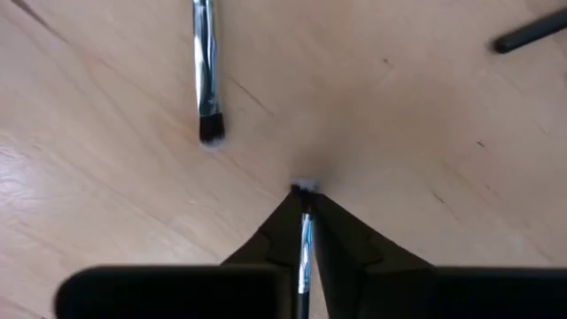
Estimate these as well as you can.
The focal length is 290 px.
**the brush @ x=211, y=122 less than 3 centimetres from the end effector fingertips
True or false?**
False

